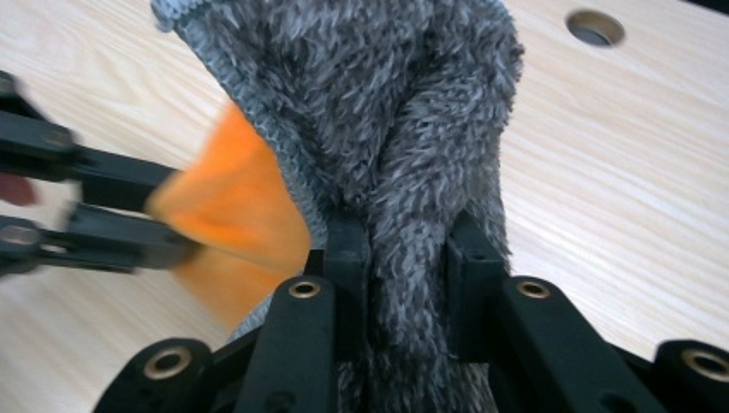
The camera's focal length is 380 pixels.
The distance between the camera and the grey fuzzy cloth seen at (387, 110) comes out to 0.087 m.
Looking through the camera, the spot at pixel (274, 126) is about 0.081 m away.
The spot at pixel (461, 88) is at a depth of 0.086 m.
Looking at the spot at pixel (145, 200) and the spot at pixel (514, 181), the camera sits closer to the spot at pixel (145, 200).
